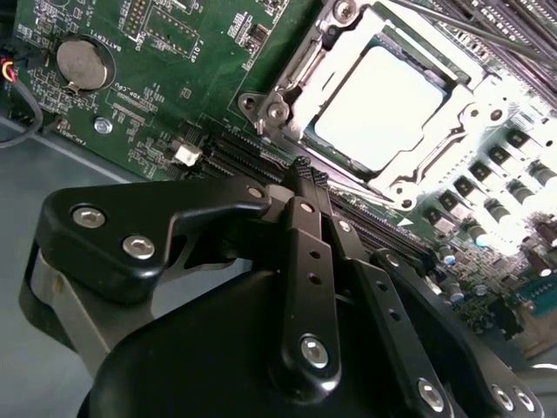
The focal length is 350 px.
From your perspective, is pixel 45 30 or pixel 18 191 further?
pixel 18 191

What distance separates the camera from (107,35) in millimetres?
139

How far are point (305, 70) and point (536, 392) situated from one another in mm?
193

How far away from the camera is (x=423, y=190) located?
0.173m

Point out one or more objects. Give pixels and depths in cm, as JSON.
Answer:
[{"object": "green board", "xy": [174, 78], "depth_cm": 14.8}, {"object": "cpu", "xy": [379, 110], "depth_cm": 14.4}]

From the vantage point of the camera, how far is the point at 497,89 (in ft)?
0.472

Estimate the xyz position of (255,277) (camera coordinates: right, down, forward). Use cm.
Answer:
(-0.5, 1.7, 8.5)

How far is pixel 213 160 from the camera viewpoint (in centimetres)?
16.2

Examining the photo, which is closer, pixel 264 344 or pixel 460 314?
pixel 264 344

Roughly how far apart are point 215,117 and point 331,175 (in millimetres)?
61

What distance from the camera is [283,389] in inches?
2.37

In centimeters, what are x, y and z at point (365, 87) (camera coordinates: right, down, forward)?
(3.6, -4.8, 13.9)

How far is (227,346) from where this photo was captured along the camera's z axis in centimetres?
6.5

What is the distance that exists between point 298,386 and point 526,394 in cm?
6.1

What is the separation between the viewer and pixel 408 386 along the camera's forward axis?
0.063 m

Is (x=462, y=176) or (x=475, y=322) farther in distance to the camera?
(x=475, y=322)

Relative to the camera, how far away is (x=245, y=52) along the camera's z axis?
0.141 meters
